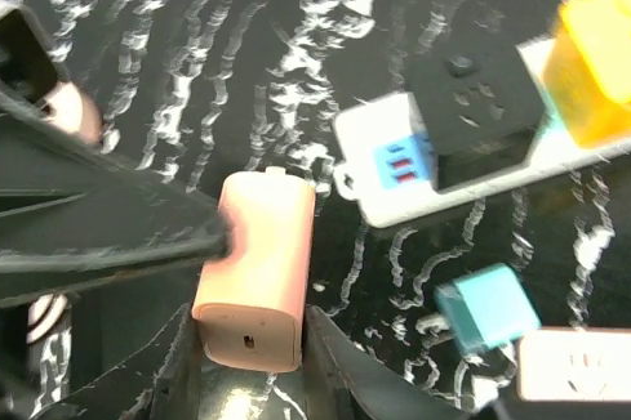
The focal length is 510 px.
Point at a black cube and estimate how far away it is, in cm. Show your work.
Position in the image: (480, 108)
Endpoints: (420, 124), (536, 85)
Span in pixels = sqrt((536 - 420)^2 + (124 - 85)^2) = 122 px
Actual span: about 5.9 cm
Distance = focal length * actual span / span in pixels = 510 * 5.9 / 122 = 24.7 cm
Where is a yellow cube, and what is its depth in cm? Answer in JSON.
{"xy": [604, 76], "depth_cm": 24.3}
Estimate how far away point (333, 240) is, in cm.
35.7
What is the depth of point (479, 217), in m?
0.330
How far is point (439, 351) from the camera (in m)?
0.317
